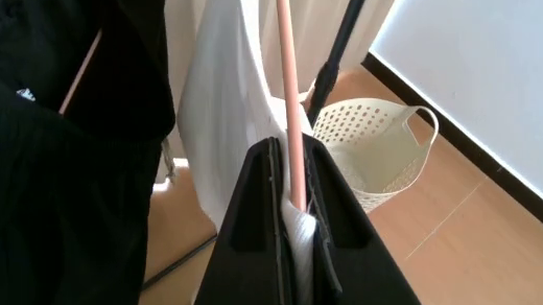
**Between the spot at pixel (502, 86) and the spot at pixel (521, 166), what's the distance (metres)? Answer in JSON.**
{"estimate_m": 0.325}

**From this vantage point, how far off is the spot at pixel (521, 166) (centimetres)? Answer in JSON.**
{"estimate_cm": 128.0}

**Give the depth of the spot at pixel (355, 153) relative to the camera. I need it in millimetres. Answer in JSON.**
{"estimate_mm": 1356}

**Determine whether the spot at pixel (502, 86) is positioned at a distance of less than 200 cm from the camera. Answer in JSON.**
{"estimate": true}

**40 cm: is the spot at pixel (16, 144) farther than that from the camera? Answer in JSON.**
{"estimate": false}

